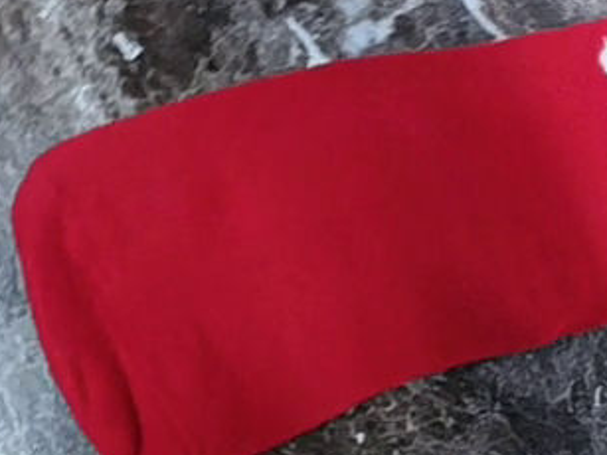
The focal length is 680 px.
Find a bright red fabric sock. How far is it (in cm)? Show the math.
Location: (273, 250)
Endpoints: (363, 59), (474, 360)
Apparent size = sqrt((474 - 363)^2 + (360 - 59)^2) = 321 px
Actual size: about 7.8 cm
Depth = focal length * actual size / apparent size = 680 * 7.8 / 321 = 16.5 cm
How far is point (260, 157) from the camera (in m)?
0.152
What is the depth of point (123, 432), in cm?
13.7
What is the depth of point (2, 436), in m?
0.148
